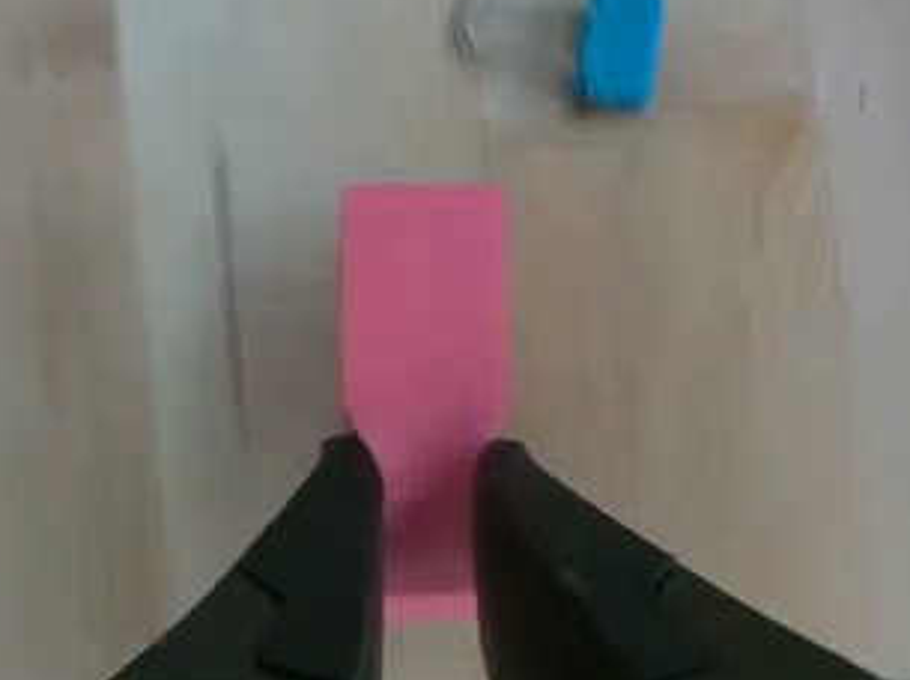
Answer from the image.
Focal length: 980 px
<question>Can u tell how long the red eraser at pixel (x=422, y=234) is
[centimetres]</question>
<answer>Probably 4.4 cm.</answer>
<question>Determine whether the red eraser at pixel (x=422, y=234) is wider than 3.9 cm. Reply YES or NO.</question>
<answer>NO</answer>
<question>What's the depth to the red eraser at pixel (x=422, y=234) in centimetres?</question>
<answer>It's about 9.9 cm away.</answer>
